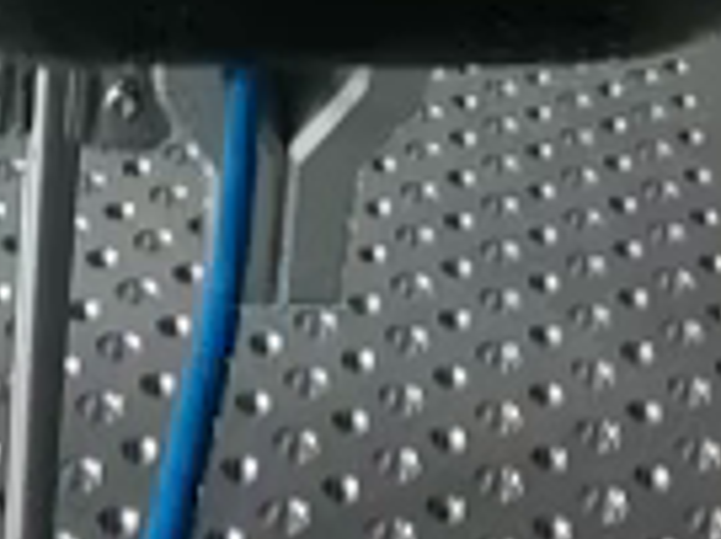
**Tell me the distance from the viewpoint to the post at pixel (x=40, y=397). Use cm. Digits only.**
24.1

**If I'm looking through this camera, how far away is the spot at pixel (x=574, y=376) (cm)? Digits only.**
35.7

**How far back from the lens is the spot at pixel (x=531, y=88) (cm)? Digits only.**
45.8

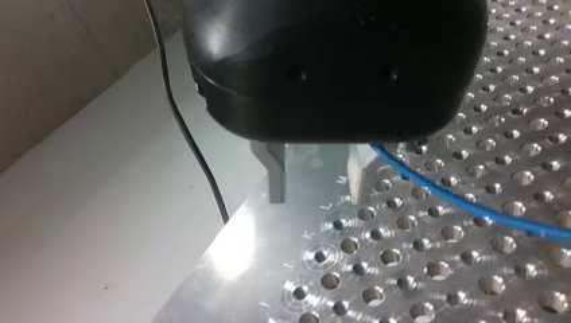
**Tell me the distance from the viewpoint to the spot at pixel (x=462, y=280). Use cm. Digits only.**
16.2

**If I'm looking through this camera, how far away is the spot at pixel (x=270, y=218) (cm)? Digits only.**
21.9

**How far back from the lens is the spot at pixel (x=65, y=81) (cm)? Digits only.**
215.7

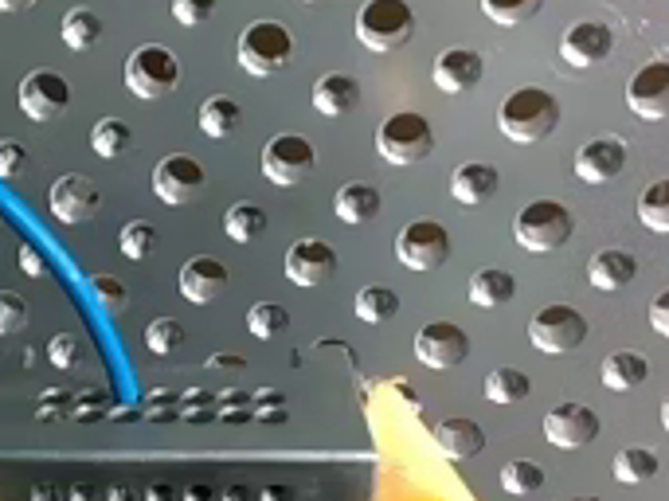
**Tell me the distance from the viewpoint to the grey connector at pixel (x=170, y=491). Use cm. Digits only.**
12.2

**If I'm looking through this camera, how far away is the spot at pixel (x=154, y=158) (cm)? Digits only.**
20.8

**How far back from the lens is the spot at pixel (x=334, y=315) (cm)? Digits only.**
22.0

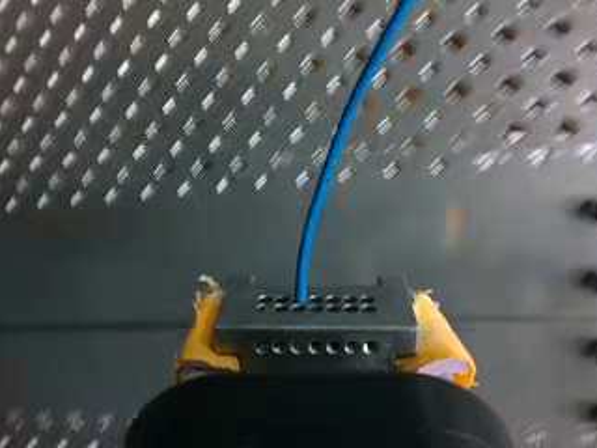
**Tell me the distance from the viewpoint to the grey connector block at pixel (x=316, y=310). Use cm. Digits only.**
12.3

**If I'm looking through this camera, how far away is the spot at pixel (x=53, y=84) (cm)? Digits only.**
28.2

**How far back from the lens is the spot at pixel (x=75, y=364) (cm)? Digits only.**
30.6

